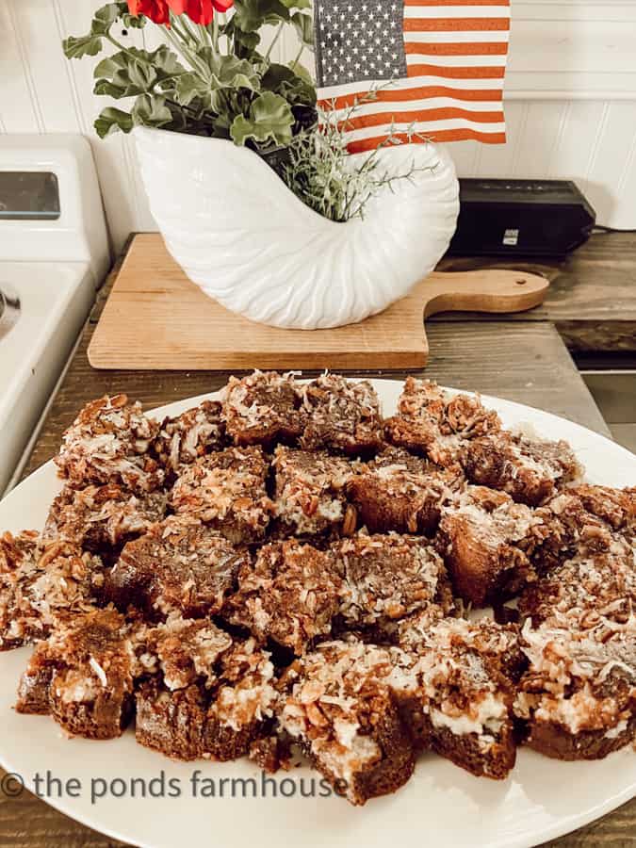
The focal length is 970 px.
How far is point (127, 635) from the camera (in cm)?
61.2
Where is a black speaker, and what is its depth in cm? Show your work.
Pixel: (520, 219)
Endpoints: (458, 220), (595, 215)
Size in the image = √((595 - 458)² + (220 - 215)²) = 137 px
Actual size ≈ 14.2 cm
Depth = focal length × actual size / size in the image = 970 × 14.2 / 137 = 100.5 cm
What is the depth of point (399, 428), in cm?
73.6
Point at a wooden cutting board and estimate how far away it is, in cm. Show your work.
Pixel: (239, 343)
Endpoints: (96, 328), (541, 301)
Size in the image = √((541 - 96)² + (328 - 301)²) = 446 px
Actual size ≈ 40.9 cm
Depth = focal length × actual size / size in the image = 970 × 40.9 / 446 = 89.0 cm
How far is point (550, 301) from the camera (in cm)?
97.7
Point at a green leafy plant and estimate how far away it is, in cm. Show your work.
Pixel: (335, 165)
Endpoints: (281, 174), (424, 140)
Size in the image = √((424 - 281)² + (174 - 140)²) = 147 px
Actual size ≈ 12.7 cm
Depth = focal length × actual size / size in the image = 970 × 12.7 / 147 = 83.8 cm
